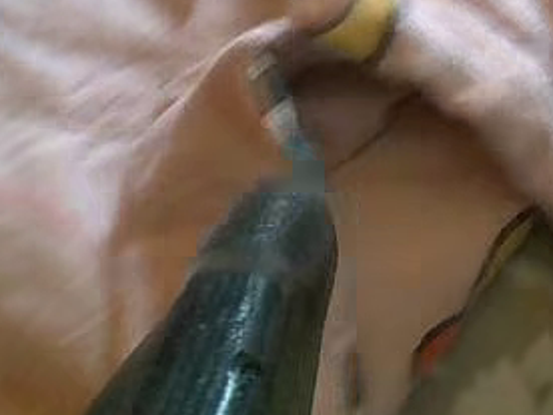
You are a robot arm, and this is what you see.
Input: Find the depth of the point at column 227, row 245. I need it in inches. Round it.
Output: 3
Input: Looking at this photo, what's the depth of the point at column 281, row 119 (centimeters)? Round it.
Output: 24
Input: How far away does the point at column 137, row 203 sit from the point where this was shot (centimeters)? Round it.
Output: 27
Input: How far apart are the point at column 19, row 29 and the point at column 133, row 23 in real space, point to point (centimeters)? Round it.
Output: 4
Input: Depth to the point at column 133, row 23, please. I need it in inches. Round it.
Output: 14
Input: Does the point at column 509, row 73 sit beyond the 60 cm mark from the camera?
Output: No
